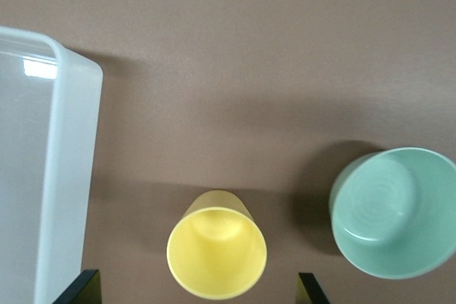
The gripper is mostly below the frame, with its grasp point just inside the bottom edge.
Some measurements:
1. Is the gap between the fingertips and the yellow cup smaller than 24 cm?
yes
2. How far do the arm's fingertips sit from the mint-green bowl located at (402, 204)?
25.5 cm
